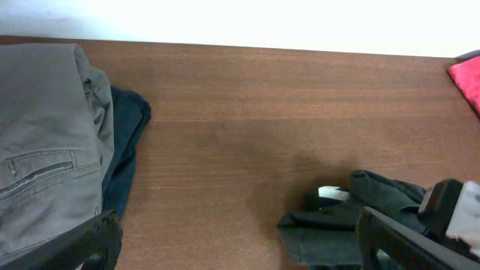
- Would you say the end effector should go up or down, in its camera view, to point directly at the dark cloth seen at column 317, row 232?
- Judging by the wrist camera, the tool tip reaches alignment with the dark cloth seen at column 317, row 232 by moving down.
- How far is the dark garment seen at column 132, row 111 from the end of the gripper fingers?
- The dark garment seen at column 132, row 111 lies roughly 28.2 centimetres from the fingertips.
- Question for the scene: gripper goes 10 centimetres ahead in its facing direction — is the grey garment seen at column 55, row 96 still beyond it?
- Yes
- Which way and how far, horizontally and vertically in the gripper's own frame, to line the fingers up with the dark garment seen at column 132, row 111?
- To line the gripper up with the dark garment seen at column 132, row 111 in its own frame, it should move 14.6 centimetres to the left and 4.3 centimetres down.
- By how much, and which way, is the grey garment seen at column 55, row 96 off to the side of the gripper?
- Laterally, the grey garment seen at column 55, row 96 lies away from the gripper tips by 18.9 centimetres to the left.
